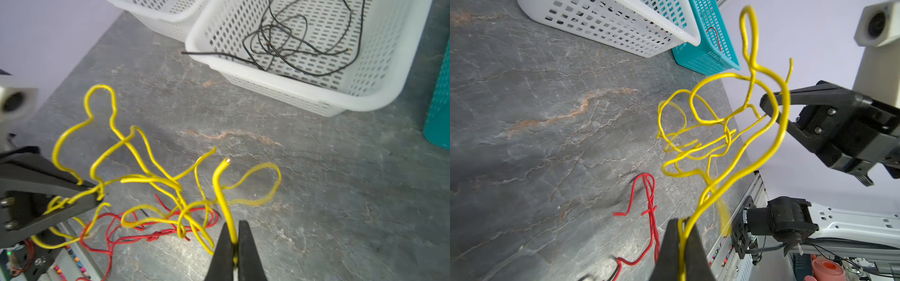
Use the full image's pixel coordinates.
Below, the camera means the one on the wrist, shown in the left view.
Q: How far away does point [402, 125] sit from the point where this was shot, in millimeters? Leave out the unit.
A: 231
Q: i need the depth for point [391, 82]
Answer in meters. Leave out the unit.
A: 0.16
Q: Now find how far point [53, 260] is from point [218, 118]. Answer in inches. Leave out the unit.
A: 14
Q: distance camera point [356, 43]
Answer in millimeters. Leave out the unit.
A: 281
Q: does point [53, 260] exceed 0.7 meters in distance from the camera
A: Nope.
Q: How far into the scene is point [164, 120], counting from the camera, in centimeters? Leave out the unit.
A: 36
